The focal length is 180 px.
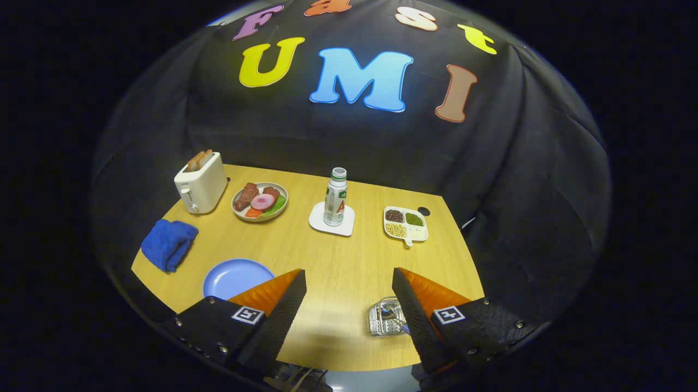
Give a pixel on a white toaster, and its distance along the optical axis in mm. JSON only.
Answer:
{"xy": [200, 183], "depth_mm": 413}

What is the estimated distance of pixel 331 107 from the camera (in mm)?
563

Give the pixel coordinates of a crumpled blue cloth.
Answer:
(169,244)

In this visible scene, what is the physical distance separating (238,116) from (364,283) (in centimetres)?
89.0

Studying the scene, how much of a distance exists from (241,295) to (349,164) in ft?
2.277

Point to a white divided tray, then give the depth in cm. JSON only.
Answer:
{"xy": [405, 222], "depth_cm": 59.2}

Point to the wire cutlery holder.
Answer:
(386, 317)

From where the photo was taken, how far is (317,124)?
2.024 feet

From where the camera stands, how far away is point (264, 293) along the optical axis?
0.092 metres

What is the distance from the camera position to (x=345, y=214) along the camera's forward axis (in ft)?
1.968

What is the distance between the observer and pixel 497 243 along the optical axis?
0.524m

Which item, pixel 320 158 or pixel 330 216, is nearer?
pixel 330 216

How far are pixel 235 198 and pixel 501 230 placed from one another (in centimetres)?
103.2

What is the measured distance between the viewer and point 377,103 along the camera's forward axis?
534 mm

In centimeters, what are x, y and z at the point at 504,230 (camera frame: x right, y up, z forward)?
(59.4, -12.1, 50.6)

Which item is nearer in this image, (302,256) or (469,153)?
(302,256)

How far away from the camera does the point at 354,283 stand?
1.286 ft

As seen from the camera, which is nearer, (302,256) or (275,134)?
(302,256)

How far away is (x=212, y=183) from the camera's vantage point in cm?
48.6

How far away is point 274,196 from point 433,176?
651 millimetres

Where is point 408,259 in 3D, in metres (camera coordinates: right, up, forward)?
(0.157, -0.185, 0.472)

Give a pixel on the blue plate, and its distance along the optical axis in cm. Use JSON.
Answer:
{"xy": [235, 276], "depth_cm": 32.9}

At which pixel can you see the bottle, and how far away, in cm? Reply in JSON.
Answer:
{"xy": [336, 197], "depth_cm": 47.1}
